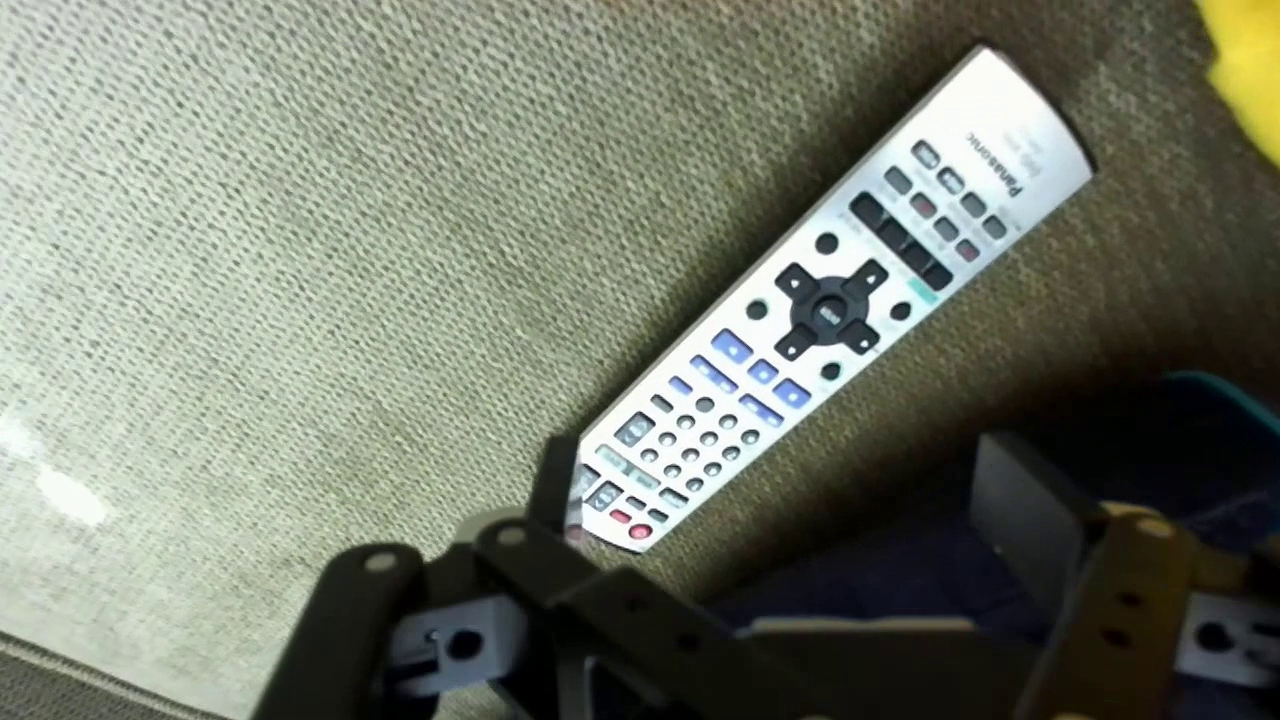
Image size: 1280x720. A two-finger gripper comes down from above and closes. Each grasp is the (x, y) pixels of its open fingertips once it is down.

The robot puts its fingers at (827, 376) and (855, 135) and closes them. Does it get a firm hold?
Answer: No

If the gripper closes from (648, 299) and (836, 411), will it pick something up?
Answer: Yes

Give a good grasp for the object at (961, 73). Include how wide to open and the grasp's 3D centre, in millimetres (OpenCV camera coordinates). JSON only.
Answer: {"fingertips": [[683, 273], [844, 396]], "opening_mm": 73, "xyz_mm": [39, -9, 236]}

